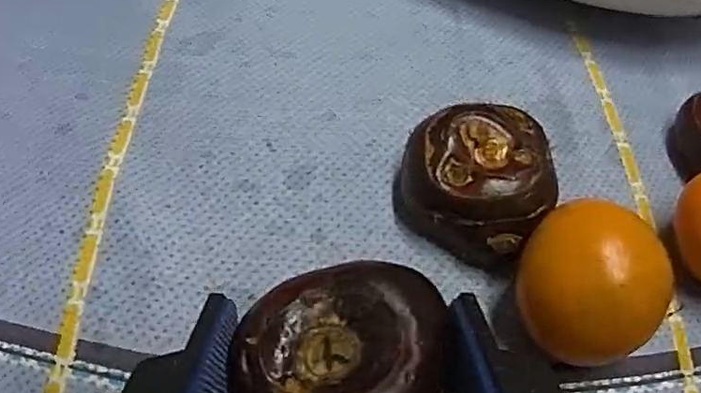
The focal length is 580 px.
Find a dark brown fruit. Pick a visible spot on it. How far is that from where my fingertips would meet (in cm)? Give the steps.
Where the fingertips would meet: pixel (338, 318), depth ≈ 13.1 cm
Dark brown fruit: pixel (335, 364), depth ≈ 10.4 cm
Forward = object depth − fingertip depth = 10.4 − 13.1 = -2.7 cm
Right of the fingertips ≈ -0.1 cm
Down from the fingertips ≈ 0.2 cm
Distance = √(forward² + right² + down²) = √((-2.7)² + (-0.1)² + 0.2²) = 2.7 cm
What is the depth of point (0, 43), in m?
0.186
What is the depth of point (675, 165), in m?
0.170
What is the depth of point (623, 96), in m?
0.189
